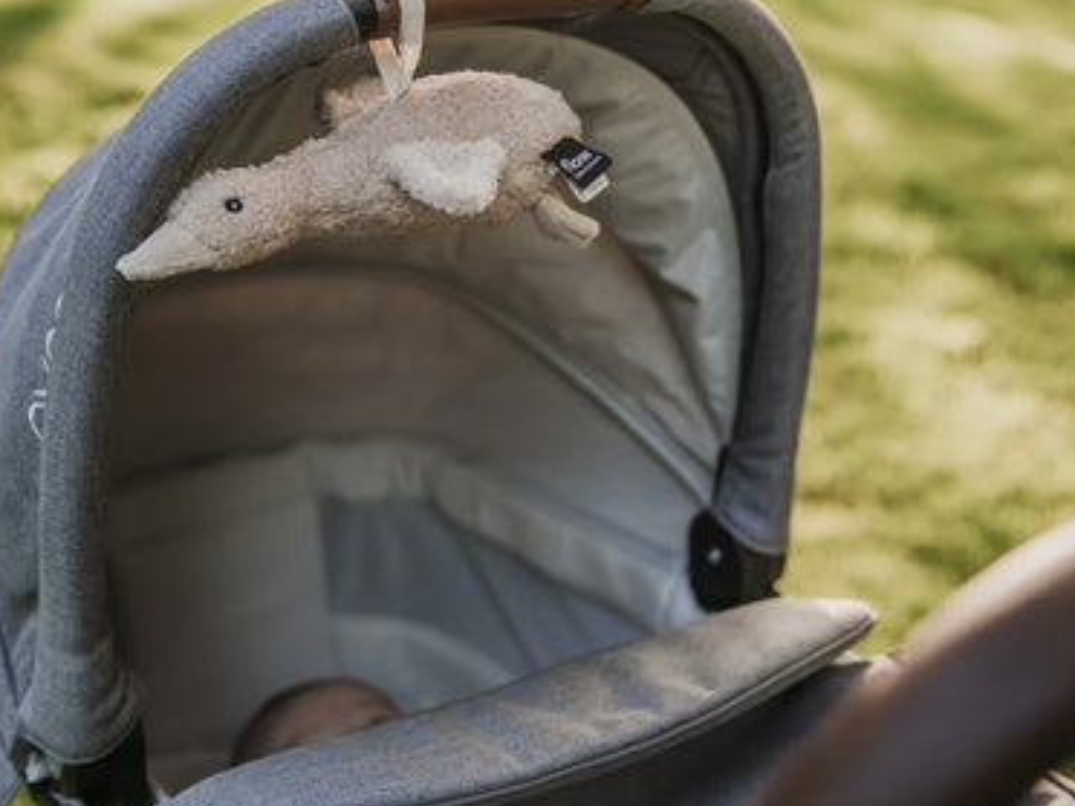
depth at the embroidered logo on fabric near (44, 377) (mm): 1156
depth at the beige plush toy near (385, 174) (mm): 1115
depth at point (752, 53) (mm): 1237
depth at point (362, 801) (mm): 1115
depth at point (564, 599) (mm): 1520
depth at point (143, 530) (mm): 1598
